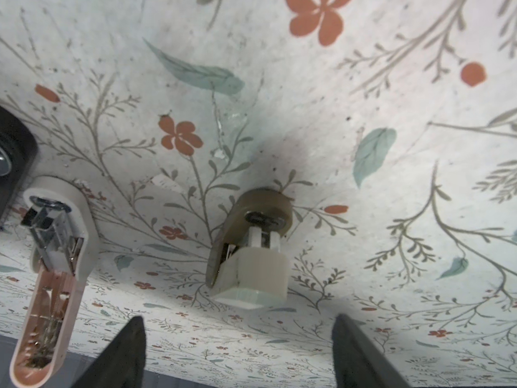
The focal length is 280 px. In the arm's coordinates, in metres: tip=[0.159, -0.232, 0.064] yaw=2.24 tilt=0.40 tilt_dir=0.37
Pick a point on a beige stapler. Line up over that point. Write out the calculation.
Beige stapler: pixel (250, 249)
Going straight down, the gripper lands at: (243, 267)
Offset right in the picture ≈ 0.002 m
Offset up in the picture ≈ 0.001 m
Picture right, in the arm's axes = (cos(yaw), sin(yaw)) = (cos(2.24), sin(2.24)) = (-0.620, 0.784)
Picture up, in the arm's axes = (-sin(yaw), cos(yaw)) = (-0.784, -0.620)
Move = offset right * picture right + offset up * picture up = 0.002 * (-0.620, 0.784) + 0.001 * (-0.784, -0.620) = (-0.002, 0.001) m
New position = tip + move = (0.159, -0.232) + (-0.002, 0.001) = (0.157, -0.231) m
Distance to move = sqrt((-0.002)^2 + 0.001^2) = 0.002 m
Lined up already (within 0.02 m)? 0.002 < 0.02, so yes
